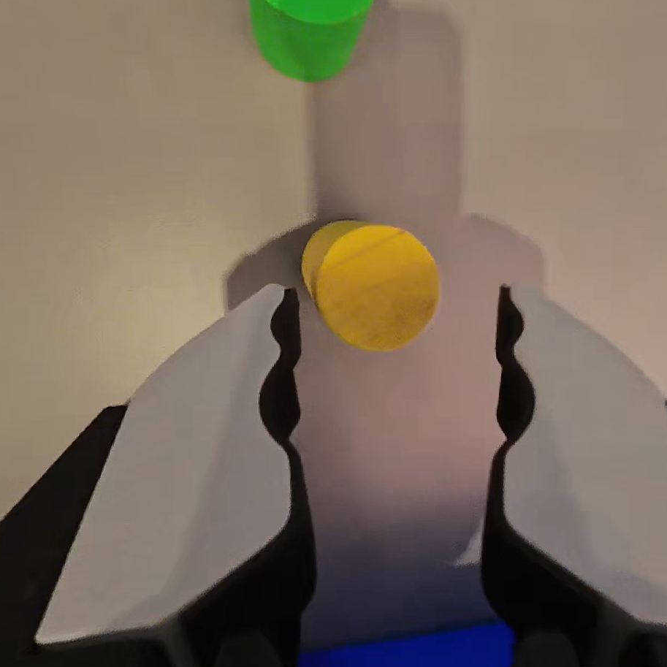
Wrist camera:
the point at <30, 595> or the point at <120, 281> farther away	The point at <120, 281>
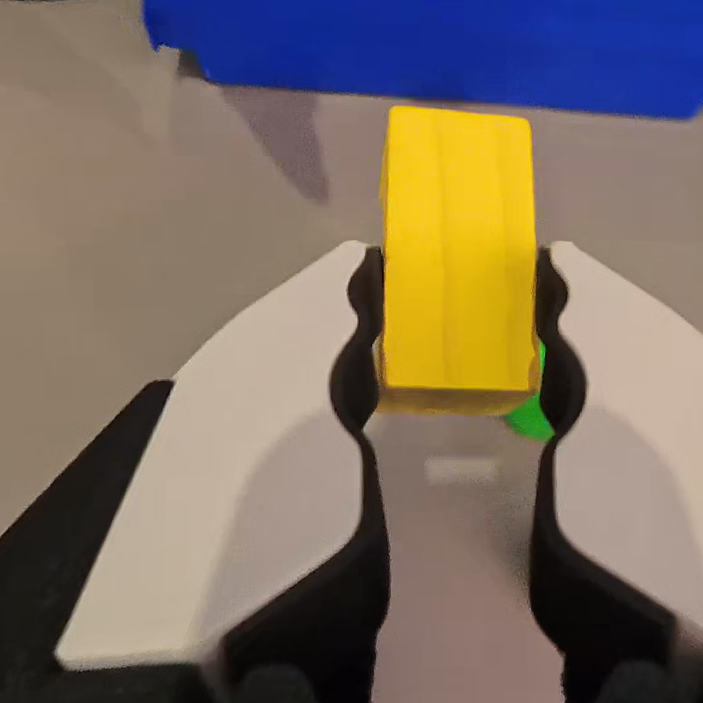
the point at <479, 366> or the point at <577, 601> farther away	The point at <479, 366>
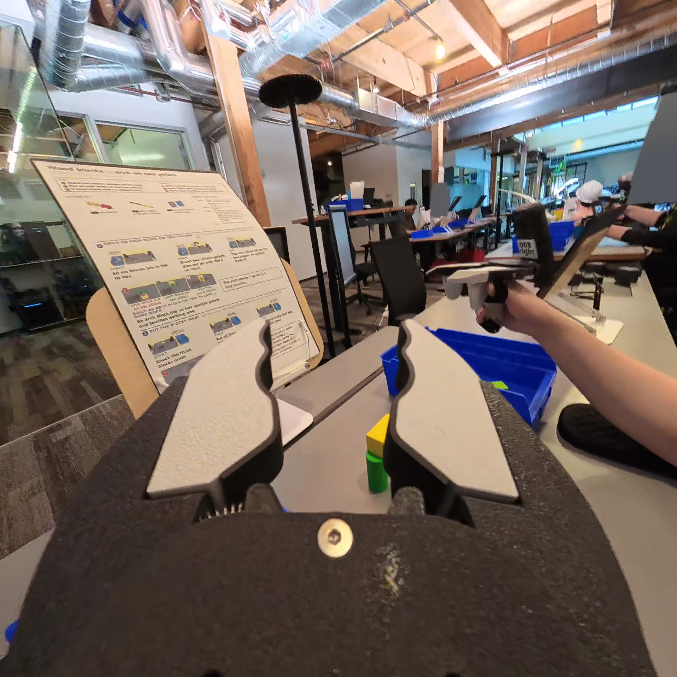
the point at <546, 33> or the point at <120, 276> farther away	The point at <546, 33>
